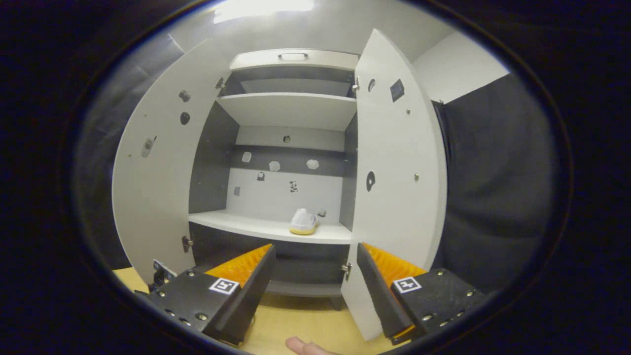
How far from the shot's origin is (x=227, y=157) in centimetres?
58.0

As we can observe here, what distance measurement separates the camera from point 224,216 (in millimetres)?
467

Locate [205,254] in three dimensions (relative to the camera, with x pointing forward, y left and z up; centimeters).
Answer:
(39.8, 39.4, -29.6)

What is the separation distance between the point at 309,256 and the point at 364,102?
2.104 ft

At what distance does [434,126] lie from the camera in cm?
12.1

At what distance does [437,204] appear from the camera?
0.113 meters

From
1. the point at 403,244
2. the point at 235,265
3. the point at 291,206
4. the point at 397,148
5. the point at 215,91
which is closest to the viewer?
the point at 235,265

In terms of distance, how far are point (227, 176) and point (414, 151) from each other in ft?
2.191

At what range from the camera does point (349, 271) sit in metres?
0.315

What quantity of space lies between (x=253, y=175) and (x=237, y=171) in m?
0.077

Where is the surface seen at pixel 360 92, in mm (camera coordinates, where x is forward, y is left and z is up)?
(368, -125, 283)

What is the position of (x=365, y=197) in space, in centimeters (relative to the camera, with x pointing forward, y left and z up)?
(30.1, -9.9, -3.7)

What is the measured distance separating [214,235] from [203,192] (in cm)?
20.2

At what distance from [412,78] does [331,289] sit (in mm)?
569

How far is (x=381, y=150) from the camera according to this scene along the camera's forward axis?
24.5cm

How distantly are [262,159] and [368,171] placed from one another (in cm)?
47.8

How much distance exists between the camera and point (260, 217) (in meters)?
0.614

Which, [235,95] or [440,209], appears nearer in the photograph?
[440,209]

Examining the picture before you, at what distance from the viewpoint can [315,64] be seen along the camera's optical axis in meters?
0.419

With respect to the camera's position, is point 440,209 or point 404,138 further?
point 404,138

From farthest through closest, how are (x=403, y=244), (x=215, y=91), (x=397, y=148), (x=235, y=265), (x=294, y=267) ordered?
(x=294, y=267) > (x=215, y=91) > (x=397, y=148) > (x=403, y=244) > (x=235, y=265)

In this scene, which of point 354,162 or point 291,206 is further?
point 291,206

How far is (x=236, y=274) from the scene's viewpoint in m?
0.081
